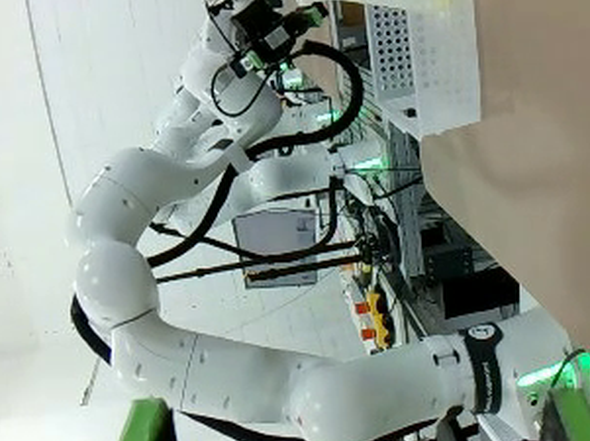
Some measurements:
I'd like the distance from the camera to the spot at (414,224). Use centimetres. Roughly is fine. It's about 197 cm away.
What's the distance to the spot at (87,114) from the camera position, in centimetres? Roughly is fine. Close to 425 cm.
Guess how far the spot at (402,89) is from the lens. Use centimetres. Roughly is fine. Around 92 cm.
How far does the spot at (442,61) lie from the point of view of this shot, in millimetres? The depth is 717 mm.
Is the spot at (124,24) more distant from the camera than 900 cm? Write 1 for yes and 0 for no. 0
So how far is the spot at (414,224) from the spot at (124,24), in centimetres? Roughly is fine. About 282 cm, straight-line.
